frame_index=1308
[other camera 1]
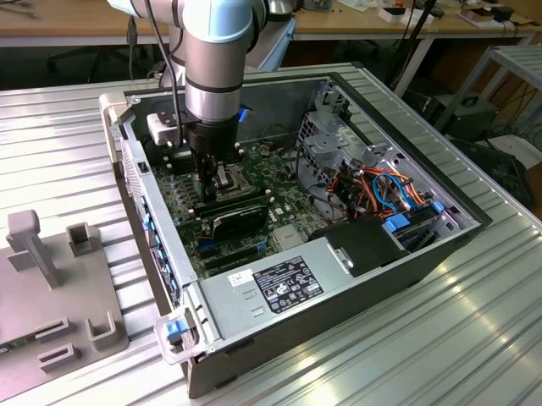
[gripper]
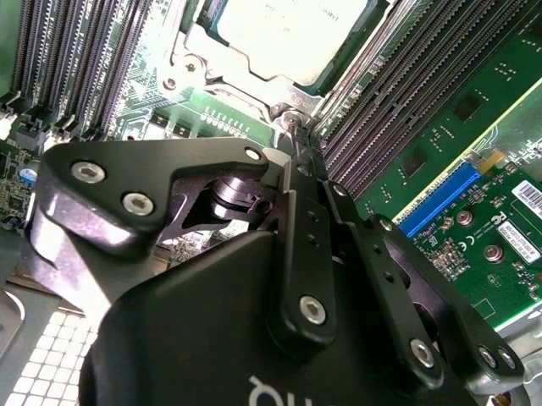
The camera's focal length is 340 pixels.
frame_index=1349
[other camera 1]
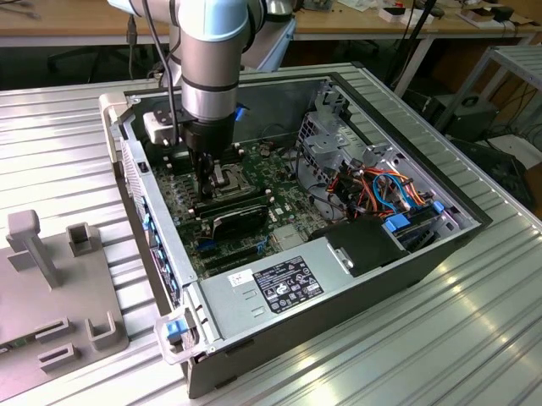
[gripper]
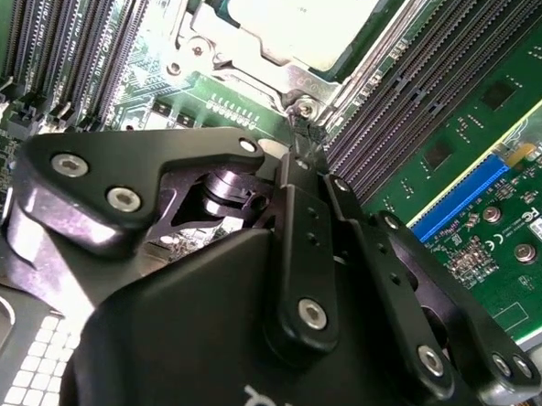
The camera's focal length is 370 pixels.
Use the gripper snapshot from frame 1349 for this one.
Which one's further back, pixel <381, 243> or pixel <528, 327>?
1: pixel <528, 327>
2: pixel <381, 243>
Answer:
1
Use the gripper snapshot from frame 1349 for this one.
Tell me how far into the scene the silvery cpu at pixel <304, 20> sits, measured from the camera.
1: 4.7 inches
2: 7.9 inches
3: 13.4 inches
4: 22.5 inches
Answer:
1
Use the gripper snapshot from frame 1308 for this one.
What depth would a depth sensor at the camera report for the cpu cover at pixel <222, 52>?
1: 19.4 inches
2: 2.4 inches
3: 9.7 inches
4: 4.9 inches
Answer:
4
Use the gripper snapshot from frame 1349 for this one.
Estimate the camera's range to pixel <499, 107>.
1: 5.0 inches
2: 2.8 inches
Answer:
1
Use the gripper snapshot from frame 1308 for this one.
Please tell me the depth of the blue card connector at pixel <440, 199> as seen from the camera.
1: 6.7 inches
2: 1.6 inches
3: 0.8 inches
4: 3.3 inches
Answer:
1
